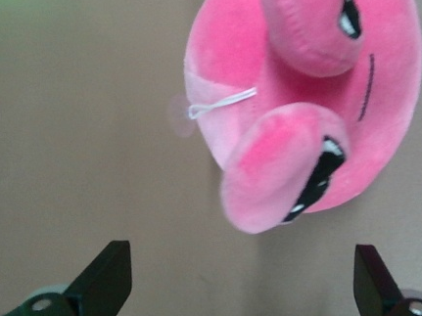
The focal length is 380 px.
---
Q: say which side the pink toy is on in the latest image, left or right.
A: Right
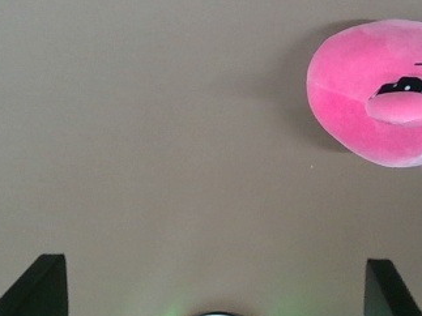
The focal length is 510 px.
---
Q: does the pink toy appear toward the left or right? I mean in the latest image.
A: Right
